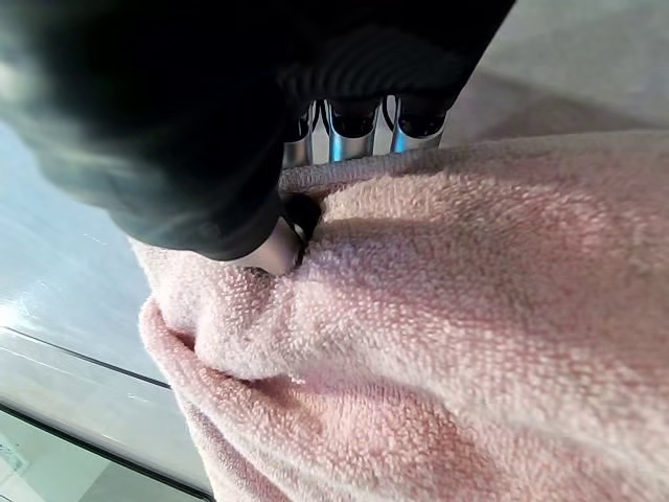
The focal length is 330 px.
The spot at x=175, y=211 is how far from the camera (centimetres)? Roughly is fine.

Approximately 7 centimetres

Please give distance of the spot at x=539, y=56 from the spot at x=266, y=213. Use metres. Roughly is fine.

Approximately 0.14 metres

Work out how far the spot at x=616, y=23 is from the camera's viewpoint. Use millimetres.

Approximately 126 millimetres

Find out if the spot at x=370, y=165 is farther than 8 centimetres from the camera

Yes

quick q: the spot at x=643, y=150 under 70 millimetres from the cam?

No

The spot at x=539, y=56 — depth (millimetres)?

Approximately 139 millimetres

